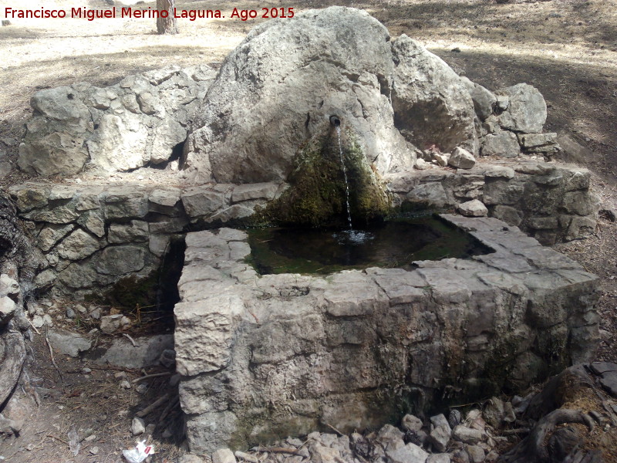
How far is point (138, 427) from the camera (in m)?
2.806
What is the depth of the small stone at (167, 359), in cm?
331.8
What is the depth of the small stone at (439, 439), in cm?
260.2
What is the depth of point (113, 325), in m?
3.660
